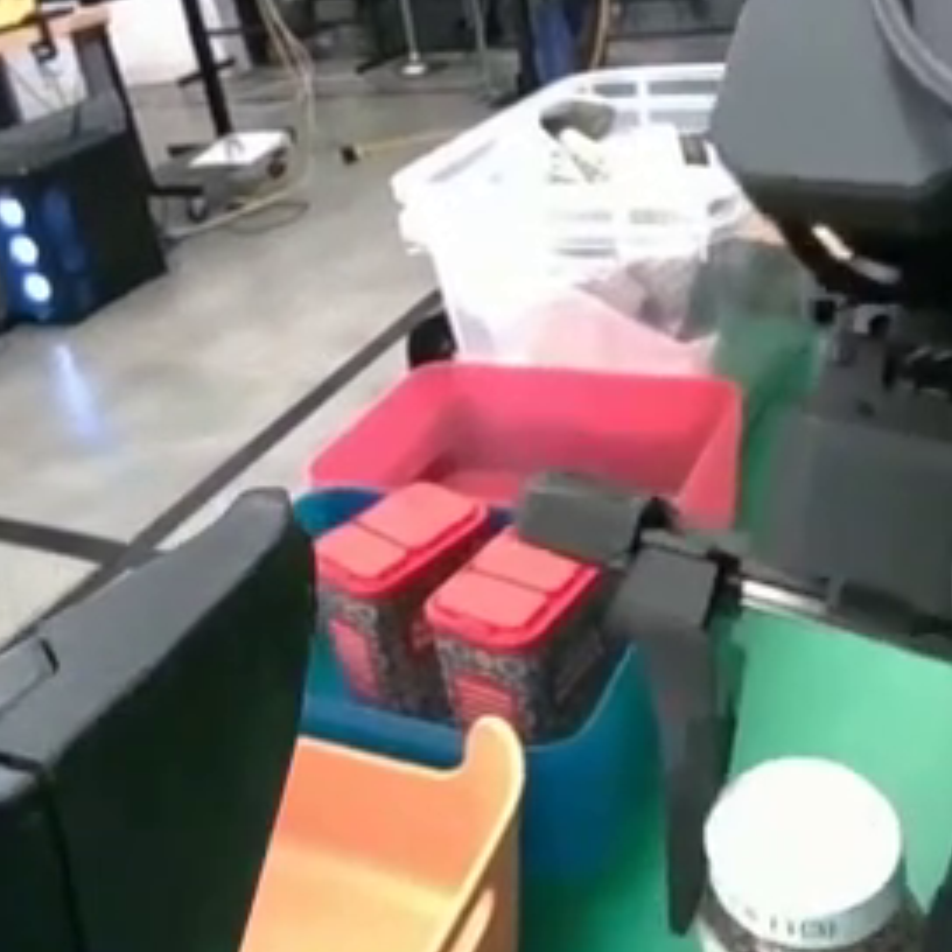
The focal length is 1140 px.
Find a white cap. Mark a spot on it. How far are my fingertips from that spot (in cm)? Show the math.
Where the fingertips would meet: pixel (634, 548), depth: about 11.0 cm
White cap: pixel (803, 827), depth: about 26.4 cm
Forward = object depth - fingertip depth = 26.4 - 11.0 = 15.4 cm
Right of the fingertips: about 5.4 cm
Down from the fingertips: about 9.3 cm
Straight-line distance = sqrt(forward^2 + right^2 + down^2) = sqrt(15.4^2 + 5.4^2 + 9.3^2) = 18.8 cm
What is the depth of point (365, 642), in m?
0.43
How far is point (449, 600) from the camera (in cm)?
40.2
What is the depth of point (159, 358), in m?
3.03
